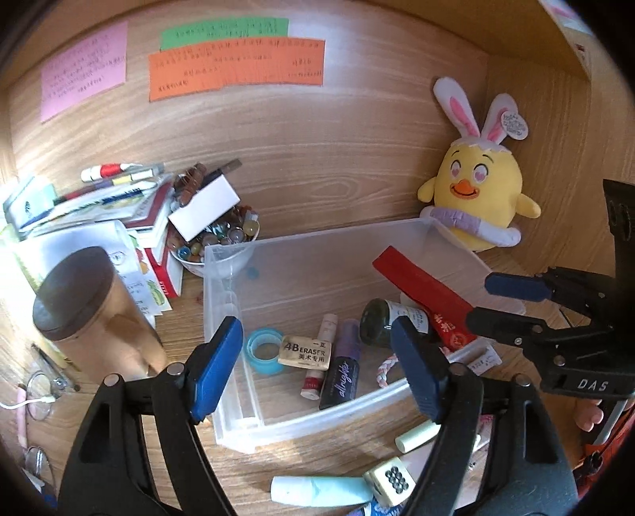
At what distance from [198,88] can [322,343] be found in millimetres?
293

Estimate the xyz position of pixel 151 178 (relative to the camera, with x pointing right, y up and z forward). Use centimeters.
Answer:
(-15.7, 7.6, 18.4)

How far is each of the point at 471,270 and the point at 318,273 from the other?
0.548 feet

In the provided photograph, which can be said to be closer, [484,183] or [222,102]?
[222,102]

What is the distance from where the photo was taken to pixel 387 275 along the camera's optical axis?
0.687 ft

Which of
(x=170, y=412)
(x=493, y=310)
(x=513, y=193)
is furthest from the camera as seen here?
(x=513, y=193)

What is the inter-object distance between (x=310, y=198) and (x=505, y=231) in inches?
11.10

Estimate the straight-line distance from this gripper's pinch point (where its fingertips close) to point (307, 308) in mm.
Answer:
126

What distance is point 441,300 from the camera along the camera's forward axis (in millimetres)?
208

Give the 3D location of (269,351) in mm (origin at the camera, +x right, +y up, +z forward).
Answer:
(-41, -80, 196)

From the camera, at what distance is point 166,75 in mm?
174

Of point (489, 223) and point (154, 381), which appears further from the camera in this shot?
point (489, 223)

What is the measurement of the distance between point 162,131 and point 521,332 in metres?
0.370

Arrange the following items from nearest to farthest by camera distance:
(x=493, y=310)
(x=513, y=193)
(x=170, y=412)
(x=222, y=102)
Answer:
(x=170, y=412) < (x=493, y=310) < (x=222, y=102) < (x=513, y=193)

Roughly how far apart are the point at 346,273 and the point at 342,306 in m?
0.040

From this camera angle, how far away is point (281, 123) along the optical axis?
26.5 cm

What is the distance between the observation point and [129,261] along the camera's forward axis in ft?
0.553

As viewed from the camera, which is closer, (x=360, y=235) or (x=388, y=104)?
(x=360, y=235)

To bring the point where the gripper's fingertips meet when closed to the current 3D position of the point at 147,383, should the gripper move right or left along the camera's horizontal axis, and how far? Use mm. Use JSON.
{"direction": "left", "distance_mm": 63}

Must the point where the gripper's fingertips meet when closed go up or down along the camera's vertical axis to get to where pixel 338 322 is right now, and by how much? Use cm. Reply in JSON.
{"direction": "down", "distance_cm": 2.5}

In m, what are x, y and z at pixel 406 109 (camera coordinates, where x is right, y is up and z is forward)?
(0.131, 0.220, 0.298)

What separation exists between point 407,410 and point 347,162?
0.311m

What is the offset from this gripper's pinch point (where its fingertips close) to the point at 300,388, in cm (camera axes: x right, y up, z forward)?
(-1.5, -7.5, 5.5)

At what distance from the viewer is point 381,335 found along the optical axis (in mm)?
180

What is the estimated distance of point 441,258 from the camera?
26.7cm

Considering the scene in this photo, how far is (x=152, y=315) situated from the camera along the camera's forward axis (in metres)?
0.218

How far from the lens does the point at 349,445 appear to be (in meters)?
0.147
